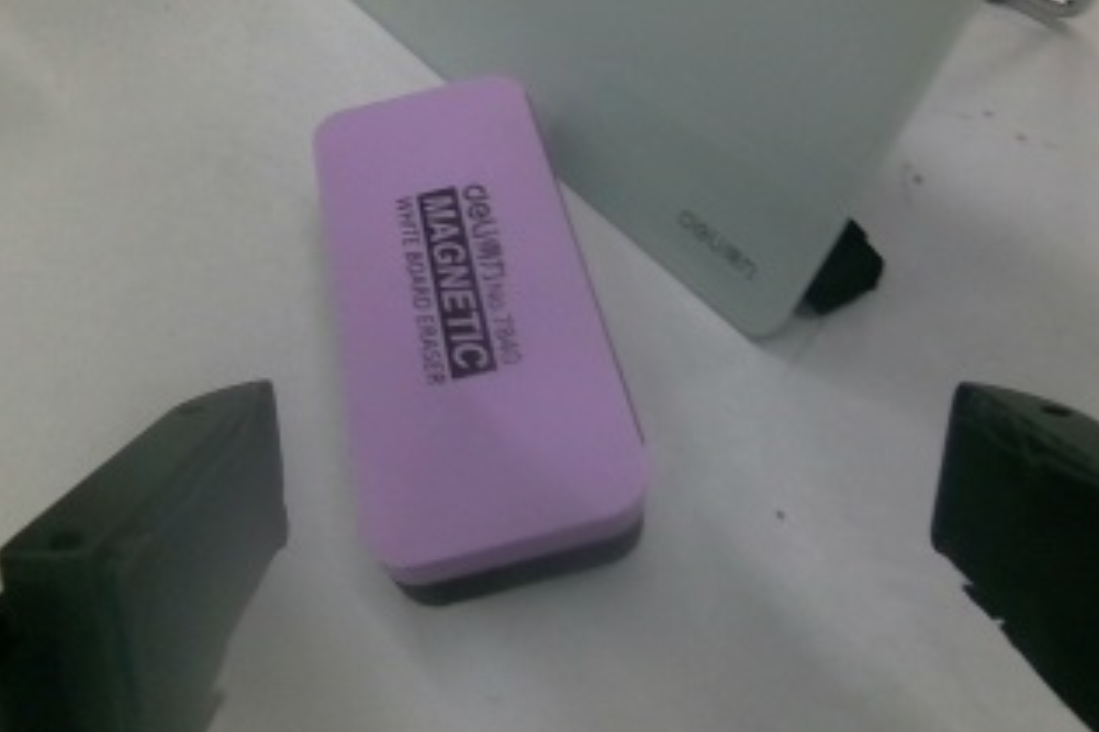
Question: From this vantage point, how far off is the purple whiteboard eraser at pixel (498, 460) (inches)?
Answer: Approximately 5.1 inches

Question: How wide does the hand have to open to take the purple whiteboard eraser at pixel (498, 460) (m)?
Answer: Approximately 0.048 meters

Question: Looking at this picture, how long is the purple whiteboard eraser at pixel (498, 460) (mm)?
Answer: Approximately 110 millimeters

